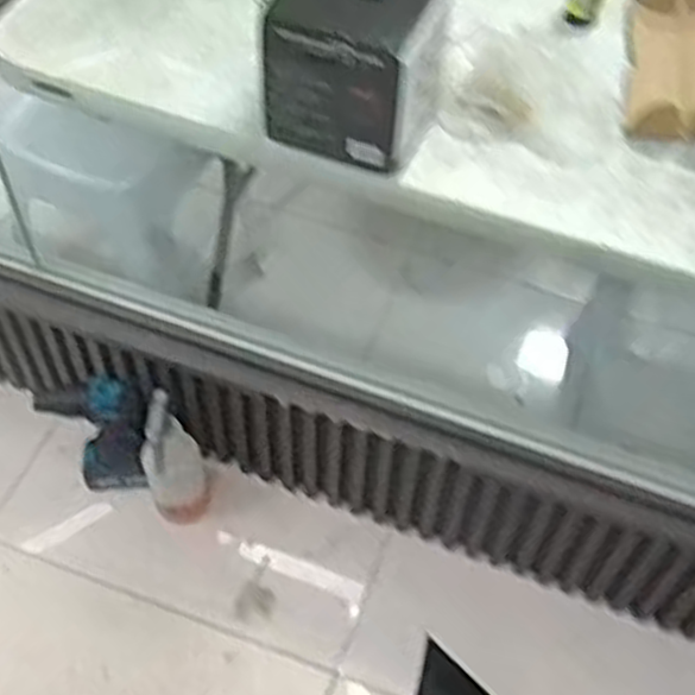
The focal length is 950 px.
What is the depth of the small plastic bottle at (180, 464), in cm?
143.6
